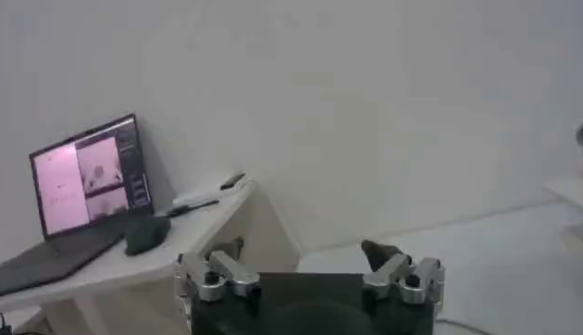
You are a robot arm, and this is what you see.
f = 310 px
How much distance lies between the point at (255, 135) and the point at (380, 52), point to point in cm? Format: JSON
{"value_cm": 32.1}
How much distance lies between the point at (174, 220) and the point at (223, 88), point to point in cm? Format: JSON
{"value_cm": 31.5}
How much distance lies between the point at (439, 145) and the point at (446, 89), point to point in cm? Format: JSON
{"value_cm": 11.2}
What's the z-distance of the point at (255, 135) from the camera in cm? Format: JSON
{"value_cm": 71.2}
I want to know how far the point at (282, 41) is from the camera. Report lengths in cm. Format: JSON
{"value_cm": 65.1}
